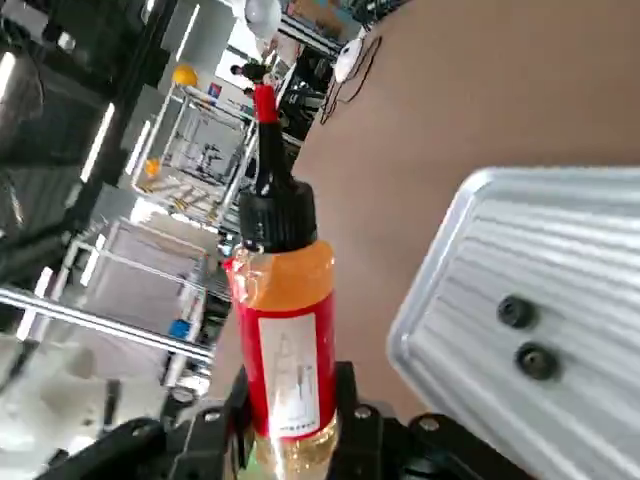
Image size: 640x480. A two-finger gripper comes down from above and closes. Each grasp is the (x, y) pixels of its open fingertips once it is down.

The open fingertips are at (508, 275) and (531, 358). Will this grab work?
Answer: No

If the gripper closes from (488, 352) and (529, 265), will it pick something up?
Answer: Yes

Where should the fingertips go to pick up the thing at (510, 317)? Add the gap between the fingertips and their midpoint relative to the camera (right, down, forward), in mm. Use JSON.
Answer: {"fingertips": [[504, 340], [531, 285]], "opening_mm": 42, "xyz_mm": [135, 49, 264]}

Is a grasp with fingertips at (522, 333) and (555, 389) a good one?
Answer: No

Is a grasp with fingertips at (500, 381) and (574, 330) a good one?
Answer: Yes

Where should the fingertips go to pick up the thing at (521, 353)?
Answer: [[524, 395], [548, 329]]

